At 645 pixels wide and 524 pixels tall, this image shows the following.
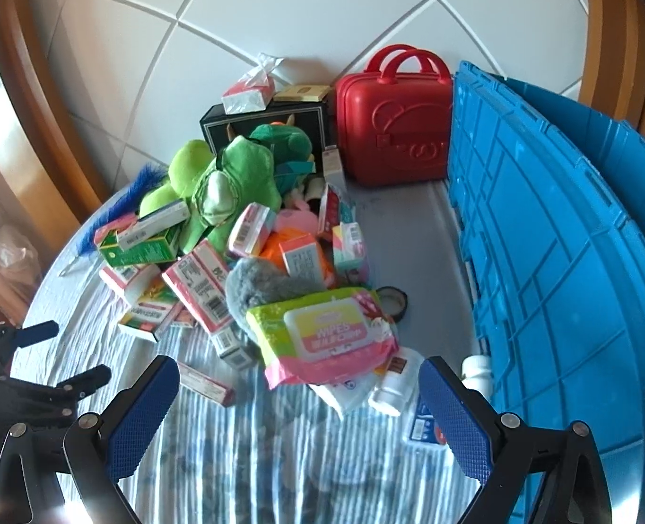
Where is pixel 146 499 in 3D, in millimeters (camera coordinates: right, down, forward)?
(-232, 323, 241)

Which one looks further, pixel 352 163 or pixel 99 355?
pixel 352 163

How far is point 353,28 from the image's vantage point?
1.634ft

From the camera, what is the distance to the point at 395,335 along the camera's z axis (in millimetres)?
337

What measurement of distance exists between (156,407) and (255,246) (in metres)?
0.308

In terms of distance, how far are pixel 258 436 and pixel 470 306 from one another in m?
0.355

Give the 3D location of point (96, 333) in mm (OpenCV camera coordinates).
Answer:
(-430, 134, 422)

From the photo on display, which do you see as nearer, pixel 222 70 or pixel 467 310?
pixel 467 310

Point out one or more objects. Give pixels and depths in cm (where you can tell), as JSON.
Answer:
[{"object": "black box", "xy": [267, 120]}, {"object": "red case", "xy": [393, 125], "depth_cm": 49.2}, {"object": "blue container", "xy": [565, 257]}]

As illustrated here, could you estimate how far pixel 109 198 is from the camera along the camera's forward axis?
736 millimetres

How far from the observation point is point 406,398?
30.4 centimetres

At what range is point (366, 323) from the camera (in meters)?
0.337

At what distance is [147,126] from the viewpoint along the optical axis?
2.208 feet

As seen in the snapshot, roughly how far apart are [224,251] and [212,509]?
37.7cm

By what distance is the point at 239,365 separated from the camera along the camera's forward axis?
366 millimetres

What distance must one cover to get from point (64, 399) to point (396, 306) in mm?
402

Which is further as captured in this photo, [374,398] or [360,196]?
[360,196]

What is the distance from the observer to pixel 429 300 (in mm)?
422
